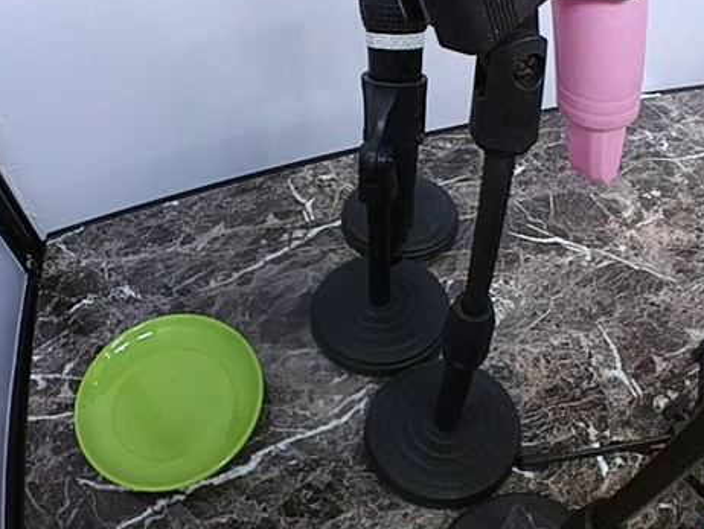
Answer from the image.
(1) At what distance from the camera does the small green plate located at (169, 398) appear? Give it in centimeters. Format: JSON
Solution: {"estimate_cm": 36.9}
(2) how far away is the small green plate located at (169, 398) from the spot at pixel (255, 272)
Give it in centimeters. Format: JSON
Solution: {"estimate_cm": 14.1}
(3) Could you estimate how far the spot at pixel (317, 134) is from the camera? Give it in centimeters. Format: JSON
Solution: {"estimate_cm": 57.5}
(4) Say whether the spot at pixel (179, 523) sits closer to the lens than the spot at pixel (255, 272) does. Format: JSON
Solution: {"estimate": true}
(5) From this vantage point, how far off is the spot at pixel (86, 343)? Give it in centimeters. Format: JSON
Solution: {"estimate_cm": 41.6}
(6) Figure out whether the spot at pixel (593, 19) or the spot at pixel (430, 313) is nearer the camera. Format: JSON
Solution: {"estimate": "spot at pixel (593, 19)"}
